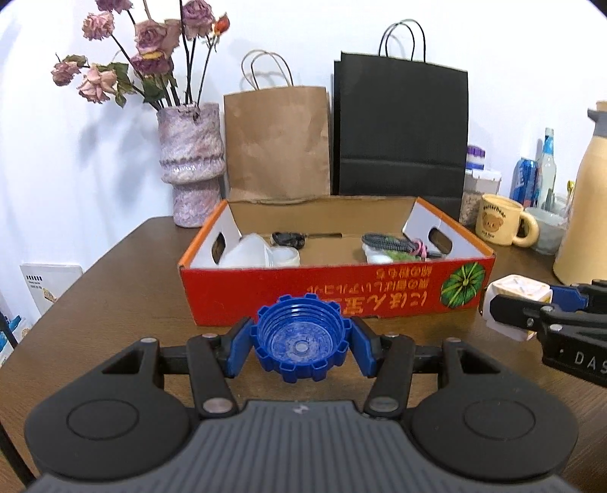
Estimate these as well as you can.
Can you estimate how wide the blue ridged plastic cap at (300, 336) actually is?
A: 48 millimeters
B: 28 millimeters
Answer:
A
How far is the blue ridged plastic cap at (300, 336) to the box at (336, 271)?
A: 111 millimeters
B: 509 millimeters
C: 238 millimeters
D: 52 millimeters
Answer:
A
